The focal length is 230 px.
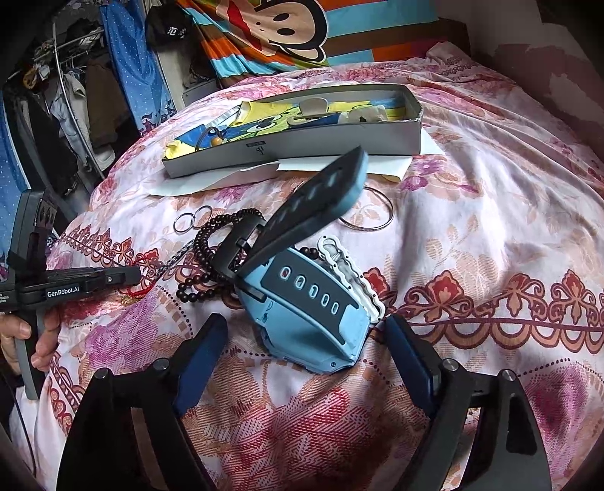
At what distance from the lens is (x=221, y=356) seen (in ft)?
0.353

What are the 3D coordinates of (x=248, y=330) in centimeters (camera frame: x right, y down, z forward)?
(-2.9, 4.0, 11.7)

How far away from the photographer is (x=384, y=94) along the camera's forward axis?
32.0 cm

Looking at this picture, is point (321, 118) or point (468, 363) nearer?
point (468, 363)

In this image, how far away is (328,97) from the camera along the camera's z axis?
36.2 centimetres

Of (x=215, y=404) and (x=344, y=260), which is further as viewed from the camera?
(x=344, y=260)

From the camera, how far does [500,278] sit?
99mm

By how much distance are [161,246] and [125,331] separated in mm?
130

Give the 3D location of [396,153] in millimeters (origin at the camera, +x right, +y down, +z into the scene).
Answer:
(86, -93, 187)

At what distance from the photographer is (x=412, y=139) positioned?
17.2 centimetres

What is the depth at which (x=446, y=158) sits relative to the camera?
0.179 meters

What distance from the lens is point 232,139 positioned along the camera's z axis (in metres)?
0.346

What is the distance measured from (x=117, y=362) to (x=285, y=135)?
0.796 feet

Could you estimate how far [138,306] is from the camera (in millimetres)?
140

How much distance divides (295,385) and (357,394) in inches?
1.17

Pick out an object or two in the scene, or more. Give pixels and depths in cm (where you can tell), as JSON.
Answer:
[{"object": "blue watch", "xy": [310, 302], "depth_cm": 8.1}, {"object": "clothes rack", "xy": [56, 94]}, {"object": "grey tray", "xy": [302, 145], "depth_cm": 20.8}, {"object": "black bead necklace", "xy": [205, 241]}, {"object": "striped monkey blanket", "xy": [279, 30]}]

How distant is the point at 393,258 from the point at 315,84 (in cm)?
86.3

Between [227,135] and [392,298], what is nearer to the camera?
[392,298]
